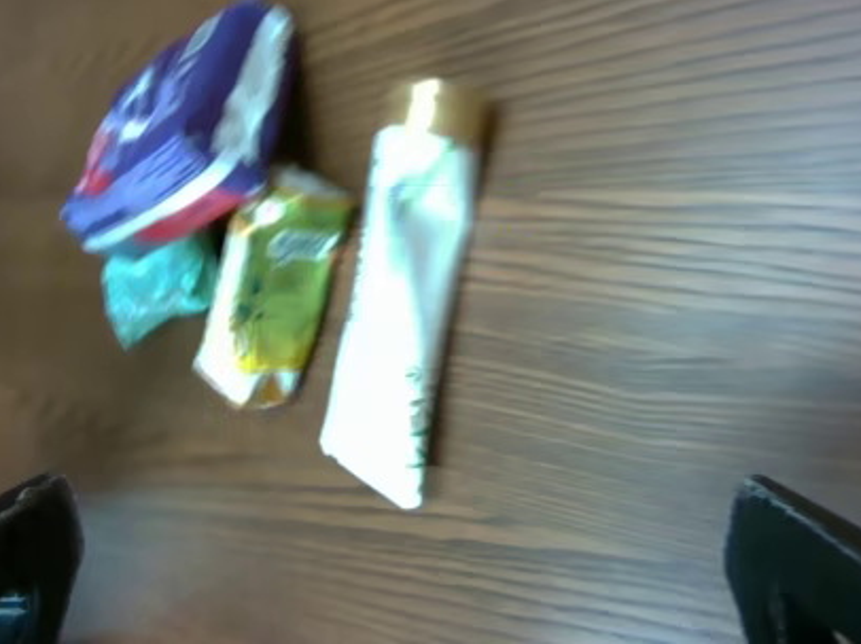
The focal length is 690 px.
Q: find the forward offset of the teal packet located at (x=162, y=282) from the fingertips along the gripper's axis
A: 325 mm.
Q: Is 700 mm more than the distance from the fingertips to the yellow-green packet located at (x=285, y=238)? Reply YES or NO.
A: YES.
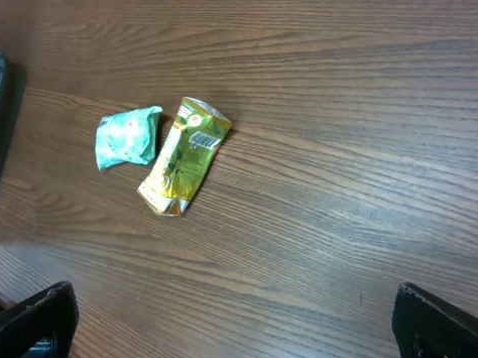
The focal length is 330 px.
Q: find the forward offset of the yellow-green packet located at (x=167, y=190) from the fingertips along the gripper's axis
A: 256 mm.
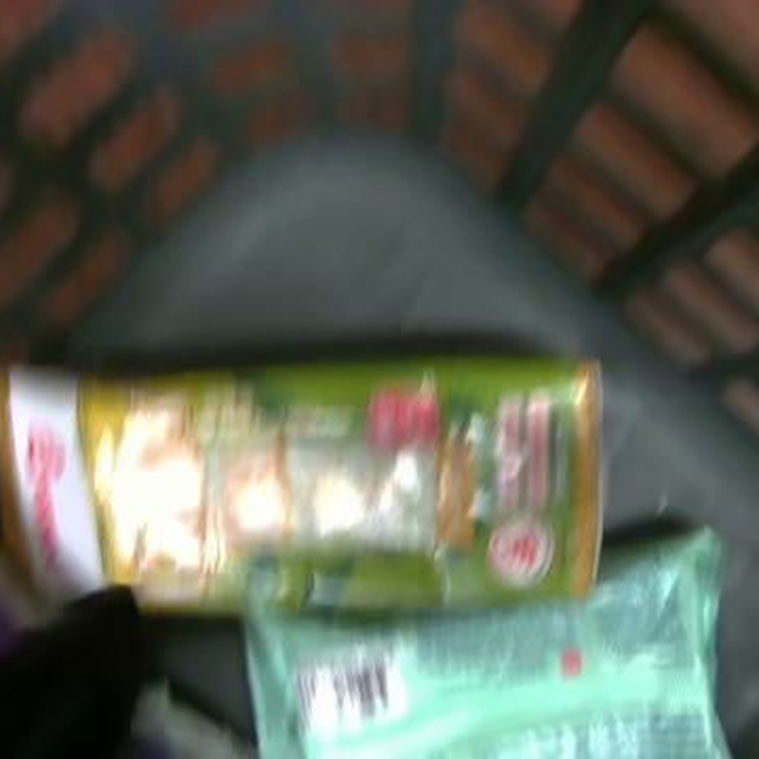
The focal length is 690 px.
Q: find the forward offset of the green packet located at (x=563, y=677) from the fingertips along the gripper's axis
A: 62 mm.
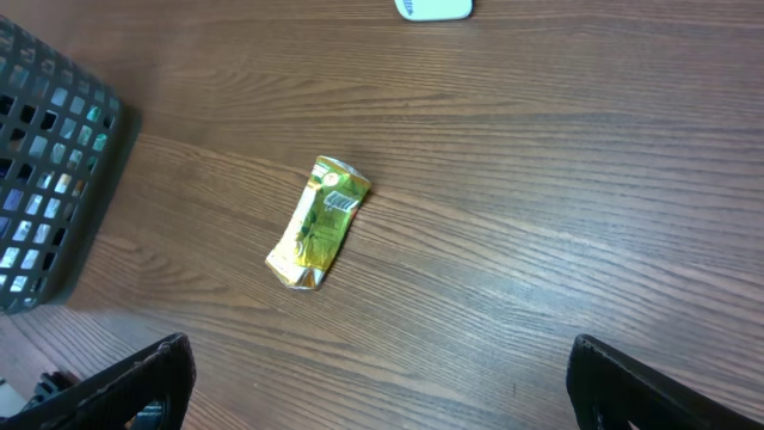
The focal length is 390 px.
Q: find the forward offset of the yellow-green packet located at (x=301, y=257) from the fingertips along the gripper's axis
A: 261 mm.
